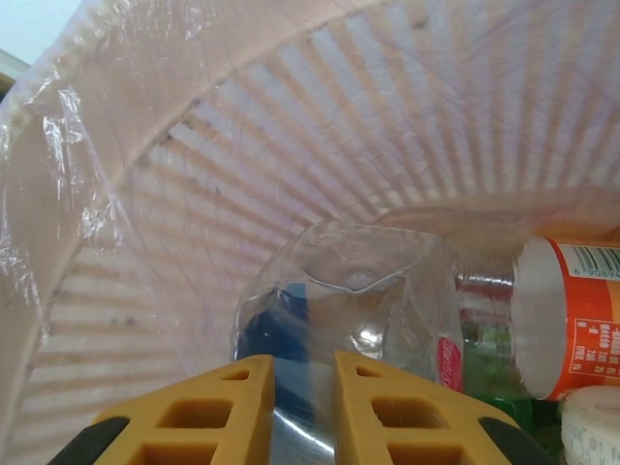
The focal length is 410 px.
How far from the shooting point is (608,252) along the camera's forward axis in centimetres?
13.0

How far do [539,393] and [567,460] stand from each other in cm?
1.9

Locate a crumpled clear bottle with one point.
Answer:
[355, 300]

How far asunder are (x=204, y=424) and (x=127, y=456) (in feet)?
0.065

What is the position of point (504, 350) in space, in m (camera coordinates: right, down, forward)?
(0.064, 0.039, 0.136)

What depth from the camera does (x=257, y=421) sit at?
0.221 ft

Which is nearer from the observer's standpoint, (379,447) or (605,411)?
(379,447)

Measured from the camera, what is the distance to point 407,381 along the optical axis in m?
0.077

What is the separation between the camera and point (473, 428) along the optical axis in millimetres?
62

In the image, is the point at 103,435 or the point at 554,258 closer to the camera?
the point at 103,435

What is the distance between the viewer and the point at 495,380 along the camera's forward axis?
136mm

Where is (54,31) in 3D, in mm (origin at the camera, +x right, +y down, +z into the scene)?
(-301, -236, 463)

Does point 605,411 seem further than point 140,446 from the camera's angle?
Yes

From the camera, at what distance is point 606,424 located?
0.346 feet

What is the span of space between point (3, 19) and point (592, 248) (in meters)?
0.601

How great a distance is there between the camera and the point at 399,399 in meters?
0.072

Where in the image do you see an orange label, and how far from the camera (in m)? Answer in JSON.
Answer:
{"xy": [578, 331], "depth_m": 0.119}

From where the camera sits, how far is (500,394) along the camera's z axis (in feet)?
0.446
